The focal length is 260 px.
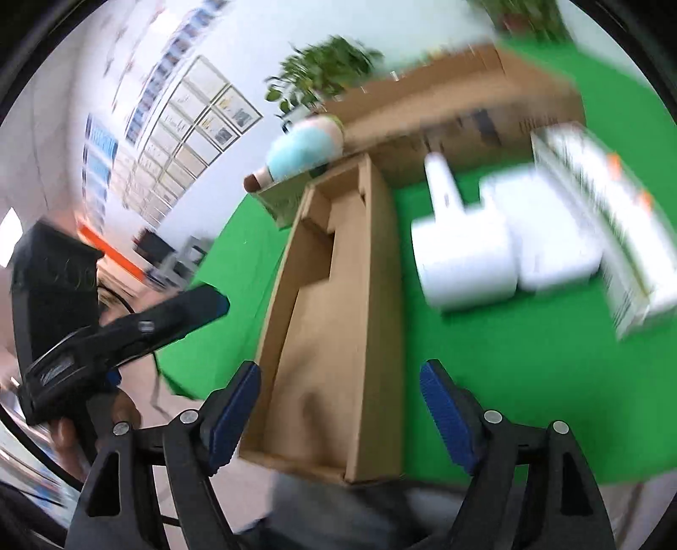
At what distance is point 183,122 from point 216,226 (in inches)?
53.13

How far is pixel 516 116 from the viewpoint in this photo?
164mm

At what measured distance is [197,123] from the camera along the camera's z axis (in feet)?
4.748

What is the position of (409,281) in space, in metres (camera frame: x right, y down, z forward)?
(0.059, -0.010, 0.214)

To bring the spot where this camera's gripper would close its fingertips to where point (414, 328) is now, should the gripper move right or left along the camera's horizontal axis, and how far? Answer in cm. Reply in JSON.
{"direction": "right", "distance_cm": 5.6}

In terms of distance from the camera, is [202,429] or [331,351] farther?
[331,351]

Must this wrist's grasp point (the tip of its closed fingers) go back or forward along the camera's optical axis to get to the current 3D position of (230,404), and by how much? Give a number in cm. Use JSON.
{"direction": "back", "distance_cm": 4.7}

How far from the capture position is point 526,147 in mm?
186

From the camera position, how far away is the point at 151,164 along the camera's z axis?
1.943 m

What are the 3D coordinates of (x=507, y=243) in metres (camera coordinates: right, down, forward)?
(0.104, -0.031, 0.135)

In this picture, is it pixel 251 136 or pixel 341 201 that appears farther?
pixel 251 136

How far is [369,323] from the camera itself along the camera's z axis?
145 millimetres

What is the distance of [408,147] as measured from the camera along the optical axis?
0.241m

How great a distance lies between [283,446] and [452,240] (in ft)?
0.570

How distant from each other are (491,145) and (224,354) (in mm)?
408

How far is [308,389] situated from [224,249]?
50.5 centimetres

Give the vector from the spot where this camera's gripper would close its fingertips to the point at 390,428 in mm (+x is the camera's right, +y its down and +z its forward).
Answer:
(29, 41, 5)

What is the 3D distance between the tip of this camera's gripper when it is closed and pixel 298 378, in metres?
0.059

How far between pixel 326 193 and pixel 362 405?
0.243m

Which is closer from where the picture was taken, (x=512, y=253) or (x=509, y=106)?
(x=512, y=253)

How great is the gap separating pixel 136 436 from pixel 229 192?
7.994 ft

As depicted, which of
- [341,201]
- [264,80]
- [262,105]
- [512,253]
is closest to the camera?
[512,253]

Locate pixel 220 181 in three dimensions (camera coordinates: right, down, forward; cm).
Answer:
(-105.8, -100.1, 200.0)

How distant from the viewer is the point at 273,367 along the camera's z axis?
187 millimetres

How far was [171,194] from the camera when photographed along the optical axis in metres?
2.339

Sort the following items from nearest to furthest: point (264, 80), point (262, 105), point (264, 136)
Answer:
1. point (264, 80)
2. point (262, 105)
3. point (264, 136)

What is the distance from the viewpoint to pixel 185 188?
86.84 inches
